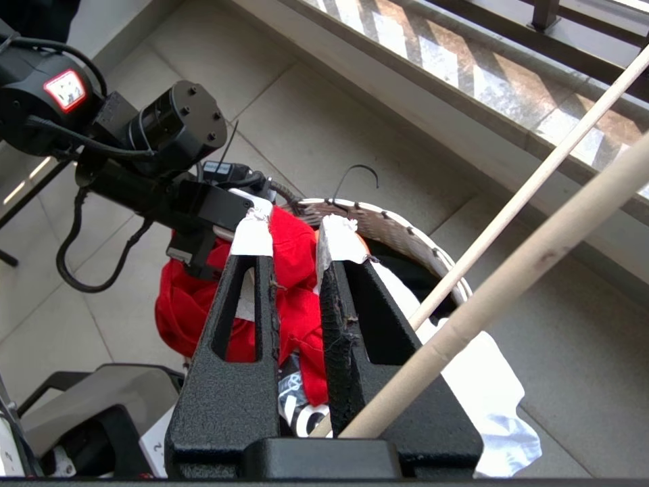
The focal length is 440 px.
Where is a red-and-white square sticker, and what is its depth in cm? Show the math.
Position in the image: (63, 90)
Edge pixels: (57, 76), (77, 105)
Size in the image = sqrt((77 - 57)**2 + (105 - 76)**2) = 35 px
Physical size ~ 2.3 cm
Depth = focal length * physical size / size in the image = 440 * 2.3 / 35 = 28.9 cm
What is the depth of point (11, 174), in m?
1.505
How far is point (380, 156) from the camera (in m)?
0.933
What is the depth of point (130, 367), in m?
0.728
